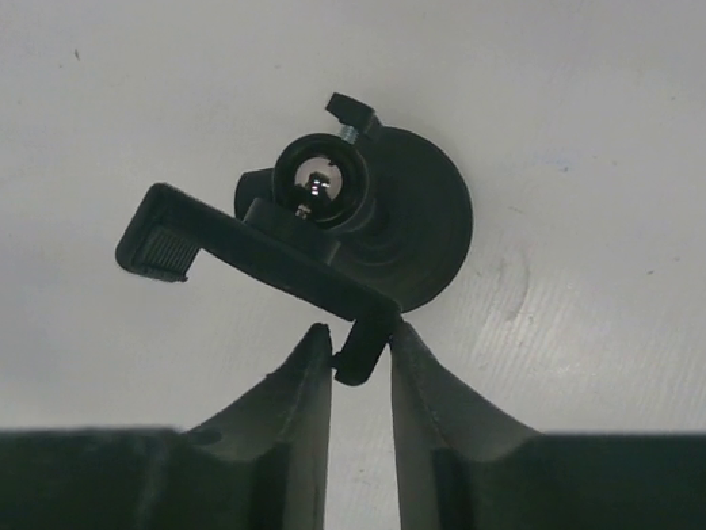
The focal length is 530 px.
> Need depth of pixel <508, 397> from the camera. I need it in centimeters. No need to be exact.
31 cm
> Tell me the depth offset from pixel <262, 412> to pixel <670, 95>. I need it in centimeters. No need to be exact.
22 cm
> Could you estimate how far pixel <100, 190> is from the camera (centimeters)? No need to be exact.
34 cm
